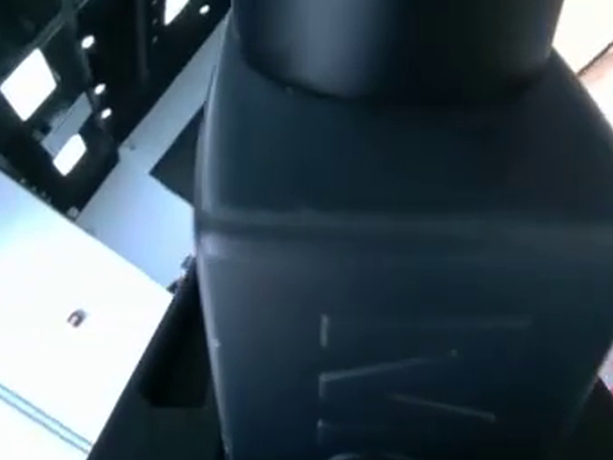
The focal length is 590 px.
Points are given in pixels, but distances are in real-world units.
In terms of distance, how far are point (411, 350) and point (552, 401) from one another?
1.7 centimetres

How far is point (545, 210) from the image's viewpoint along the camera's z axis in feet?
0.158

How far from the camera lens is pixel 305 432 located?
63mm

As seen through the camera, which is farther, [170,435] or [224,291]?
[170,435]

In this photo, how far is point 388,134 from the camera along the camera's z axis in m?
0.054

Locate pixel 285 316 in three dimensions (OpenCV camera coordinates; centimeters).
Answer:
(-0.2, 0.8, 5.2)

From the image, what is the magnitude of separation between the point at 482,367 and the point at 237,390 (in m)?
0.024

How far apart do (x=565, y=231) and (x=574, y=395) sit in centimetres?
2.1

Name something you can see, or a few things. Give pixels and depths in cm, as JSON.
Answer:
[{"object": "bottle", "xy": [413, 289], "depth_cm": 5.0}]

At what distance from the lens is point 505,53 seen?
0.055 m

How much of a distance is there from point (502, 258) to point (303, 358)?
20 mm

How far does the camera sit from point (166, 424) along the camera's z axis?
0.074 metres

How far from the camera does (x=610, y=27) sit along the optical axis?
2.376 ft

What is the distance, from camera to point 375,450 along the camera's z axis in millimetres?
64

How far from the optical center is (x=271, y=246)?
0.155ft

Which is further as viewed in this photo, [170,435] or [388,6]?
[170,435]

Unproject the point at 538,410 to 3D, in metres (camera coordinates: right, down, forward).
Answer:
(0.024, 0.019, 0.060)
